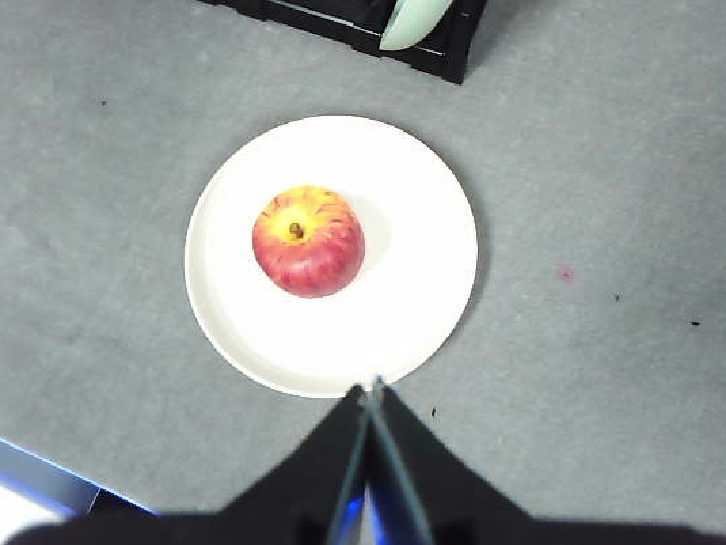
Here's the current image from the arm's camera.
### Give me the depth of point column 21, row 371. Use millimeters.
443 millimeters

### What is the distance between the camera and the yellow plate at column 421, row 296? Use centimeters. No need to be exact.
43 centimeters

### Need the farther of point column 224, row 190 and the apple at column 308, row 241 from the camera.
Point column 224, row 190

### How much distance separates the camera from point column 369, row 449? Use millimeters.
111 millimeters

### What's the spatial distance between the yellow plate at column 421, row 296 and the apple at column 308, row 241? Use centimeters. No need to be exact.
10 centimeters

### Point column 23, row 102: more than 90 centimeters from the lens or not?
No

